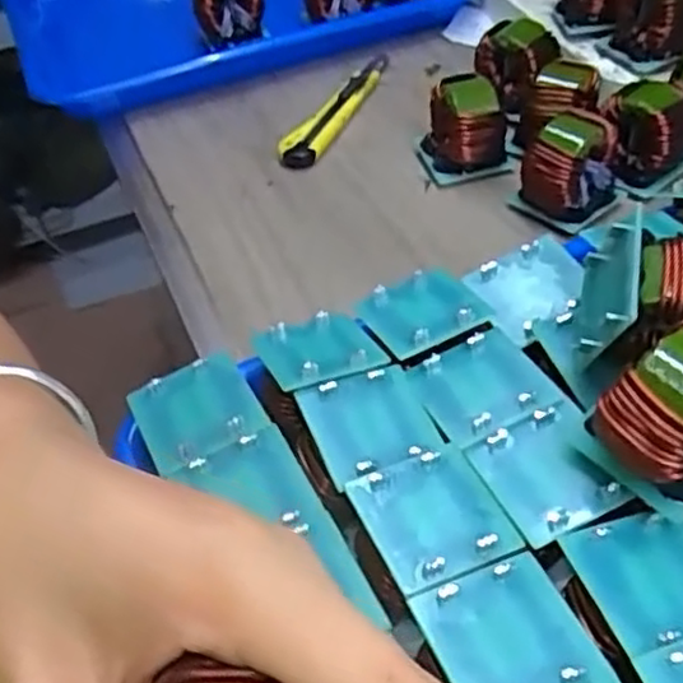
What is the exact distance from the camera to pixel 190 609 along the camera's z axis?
13.4 centimetres

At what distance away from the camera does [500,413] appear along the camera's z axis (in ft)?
1.021

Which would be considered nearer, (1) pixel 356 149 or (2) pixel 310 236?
(2) pixel 310 236

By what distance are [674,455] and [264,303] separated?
9.44 inches

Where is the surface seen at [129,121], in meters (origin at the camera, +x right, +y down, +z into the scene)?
(-0.148, -0.152, 0.580)

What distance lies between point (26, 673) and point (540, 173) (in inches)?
14.78

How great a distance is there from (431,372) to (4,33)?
1275 millimetres

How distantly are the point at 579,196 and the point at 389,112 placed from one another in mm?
176

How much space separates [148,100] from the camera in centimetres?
59.5

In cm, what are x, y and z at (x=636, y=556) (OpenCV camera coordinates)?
(9.5, 6.9, 26.7)

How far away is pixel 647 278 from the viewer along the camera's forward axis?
0.295 meters

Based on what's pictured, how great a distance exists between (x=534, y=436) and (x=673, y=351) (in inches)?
2.43

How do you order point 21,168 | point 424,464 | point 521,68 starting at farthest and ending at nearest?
point 21,168
point 521,68
point 424,464

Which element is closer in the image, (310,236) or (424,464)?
(424,464)

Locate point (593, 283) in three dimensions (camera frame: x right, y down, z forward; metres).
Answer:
(0.099, -0.022, 0.335)

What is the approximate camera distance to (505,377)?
0.325 metres

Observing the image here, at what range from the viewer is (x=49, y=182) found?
167.7cm

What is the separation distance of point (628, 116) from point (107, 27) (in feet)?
1.597

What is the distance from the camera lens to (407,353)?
33.3 cm

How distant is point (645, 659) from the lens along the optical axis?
0.239 metres

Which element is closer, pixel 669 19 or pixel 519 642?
pixel 519 642

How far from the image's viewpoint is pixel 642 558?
0.266 metres

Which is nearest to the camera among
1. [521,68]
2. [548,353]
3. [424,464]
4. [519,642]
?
[519,642]
